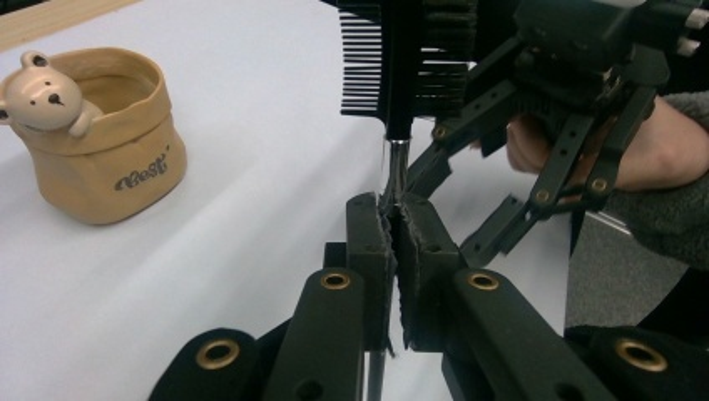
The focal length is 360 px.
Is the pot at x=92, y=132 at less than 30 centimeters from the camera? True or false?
true
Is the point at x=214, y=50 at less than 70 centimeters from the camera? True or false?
true
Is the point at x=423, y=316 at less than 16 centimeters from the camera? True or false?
true
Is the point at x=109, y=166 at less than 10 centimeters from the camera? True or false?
false
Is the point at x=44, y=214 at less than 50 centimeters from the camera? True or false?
true
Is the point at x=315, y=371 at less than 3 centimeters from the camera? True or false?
false
